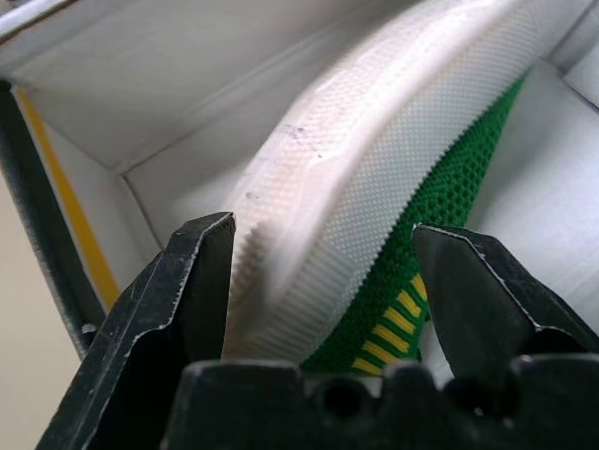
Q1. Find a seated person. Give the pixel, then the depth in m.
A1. This photo doesn't show any seated person.

Q2. What distance separates point (112, 5) from the camera in m?
A2. Roughly 0.111 m

Q3. Where in the image can you see the shoe?
A3. (379, 210)

